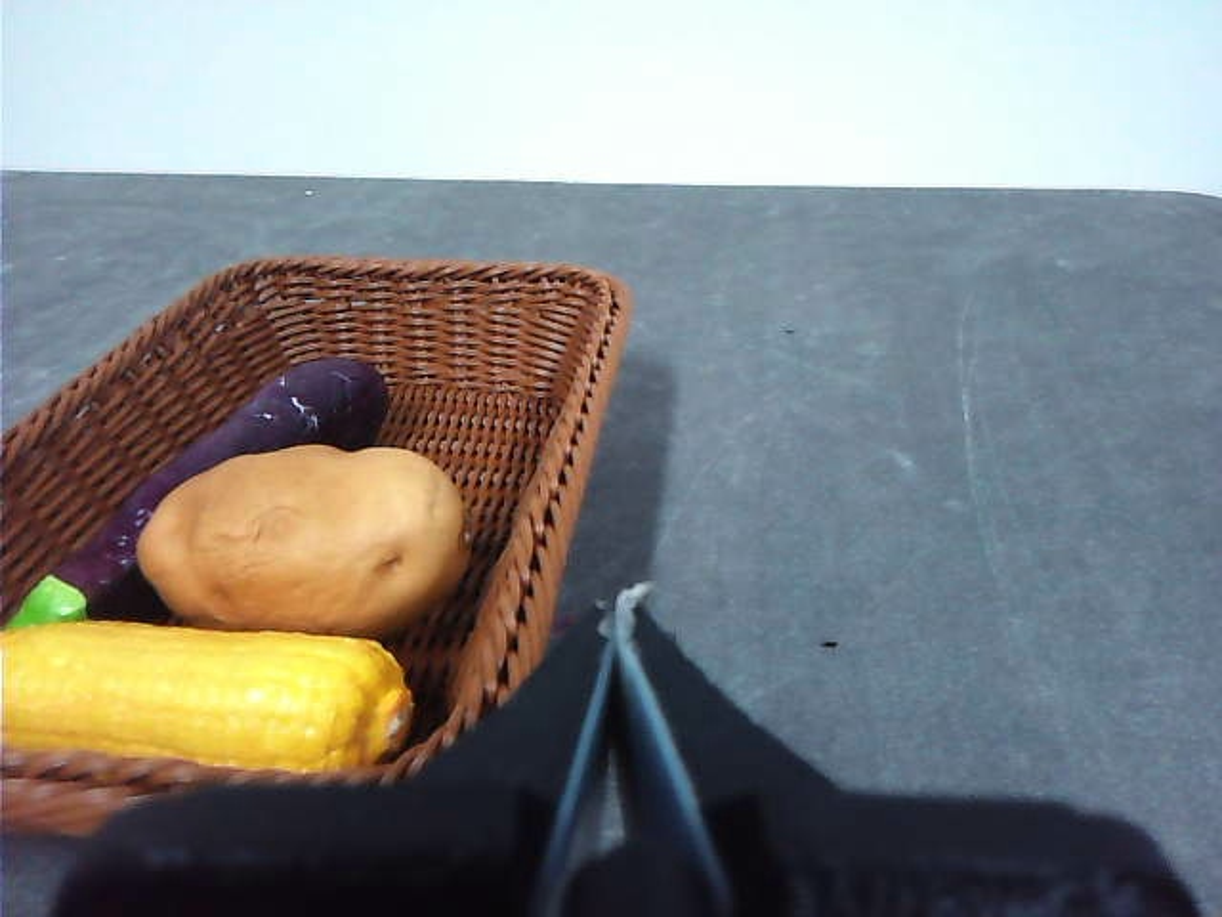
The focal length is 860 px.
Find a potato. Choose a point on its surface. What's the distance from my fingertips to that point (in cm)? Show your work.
Where the fingertips would meet: at (625, 621), depth: about 13.4 cm
Potato: at (316, 539), depth: about 23.9 cm
Forward = object depth - fingertip depth = 23.9 - 13.4 = 10.5 cm
Right of the fingertips: about -8.6 cm
Down from the fingertips: about -0.3 cm
Straight-line distance = sqrt(forward^2 + right^2 + down^2) = sqrt(10.5^2 + (-8.6)^2 + (-0.3)^2) = 13.6 cm
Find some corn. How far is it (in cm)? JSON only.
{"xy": [291, 702], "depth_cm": 20.5}
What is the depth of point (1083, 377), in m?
0.45
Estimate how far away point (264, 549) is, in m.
0.24
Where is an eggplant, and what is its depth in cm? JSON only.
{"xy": [333, 400], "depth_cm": 32.9}
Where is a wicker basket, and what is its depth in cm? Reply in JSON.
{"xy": [493, 354], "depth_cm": 40.4}
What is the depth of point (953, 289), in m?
0.54
